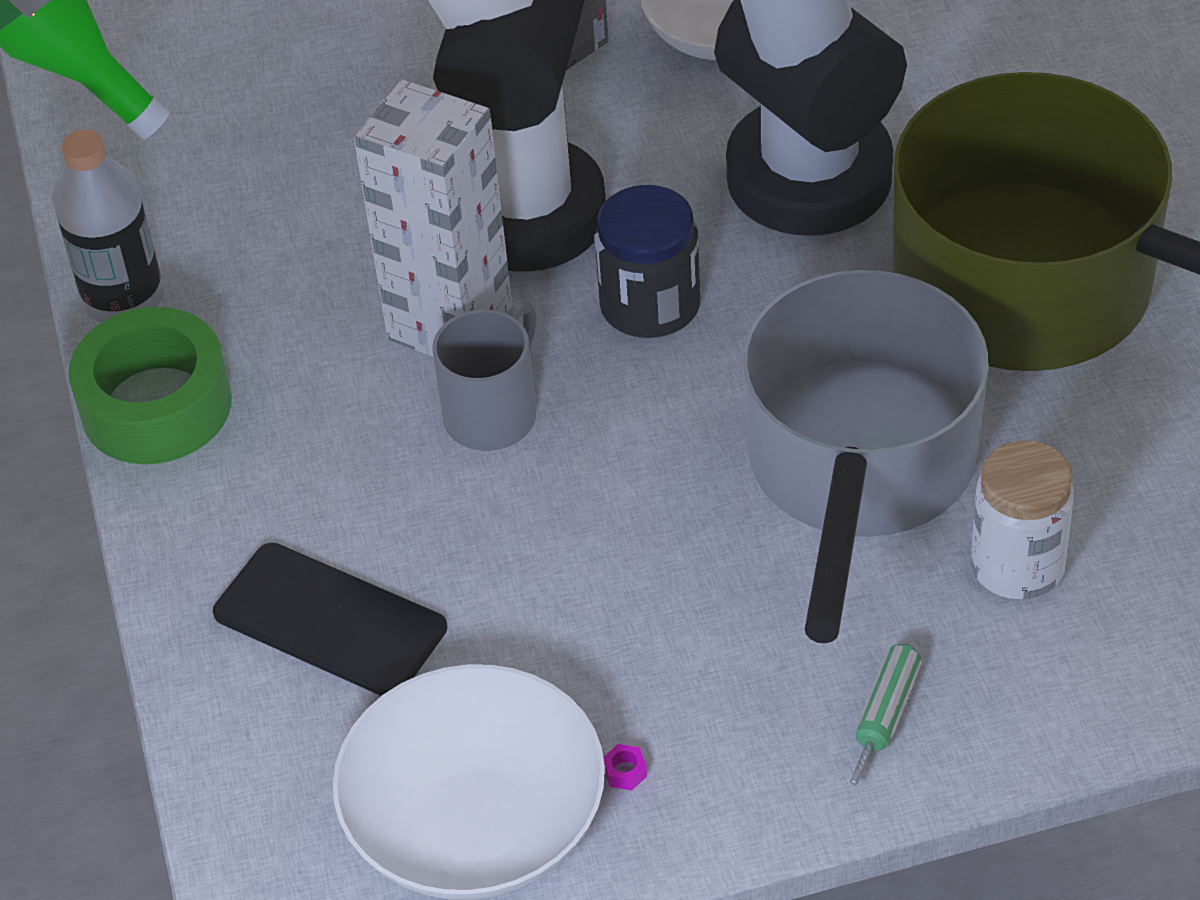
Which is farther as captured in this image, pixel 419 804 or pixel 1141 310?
pixel 1141 310

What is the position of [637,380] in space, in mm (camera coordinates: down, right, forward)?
(-51, 28, 2040)

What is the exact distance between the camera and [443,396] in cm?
198.2

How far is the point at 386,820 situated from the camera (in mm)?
1792

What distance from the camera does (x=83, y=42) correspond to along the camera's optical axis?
2.064 meters

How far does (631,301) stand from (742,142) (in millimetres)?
194

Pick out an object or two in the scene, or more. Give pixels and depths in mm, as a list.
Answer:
- screwdriver [886, 702]: 1817 mm
- bowl [469, 781]: 1817 mm

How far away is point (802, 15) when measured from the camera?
77.59 inches

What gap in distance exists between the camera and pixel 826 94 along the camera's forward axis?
6.605 feet

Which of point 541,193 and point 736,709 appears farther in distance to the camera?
point 541,193

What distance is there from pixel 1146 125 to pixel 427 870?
764 millimetres

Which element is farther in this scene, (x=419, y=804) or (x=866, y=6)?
(x=866, y=6)

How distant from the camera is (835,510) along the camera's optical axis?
1.817m

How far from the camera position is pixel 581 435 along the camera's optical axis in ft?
6.590

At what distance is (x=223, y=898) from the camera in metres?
1.774

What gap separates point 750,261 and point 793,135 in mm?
103

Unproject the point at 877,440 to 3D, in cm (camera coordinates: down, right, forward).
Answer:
(-0.7, 20.0, 198.5)

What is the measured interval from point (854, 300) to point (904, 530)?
0.175 meters
